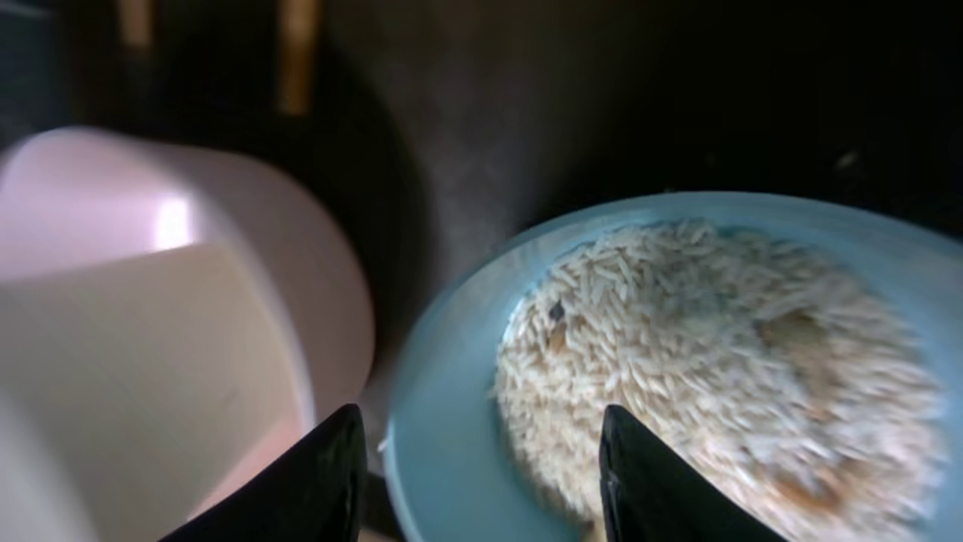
- distance from camera to the light blue bowl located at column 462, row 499? Round it.
- 5 in
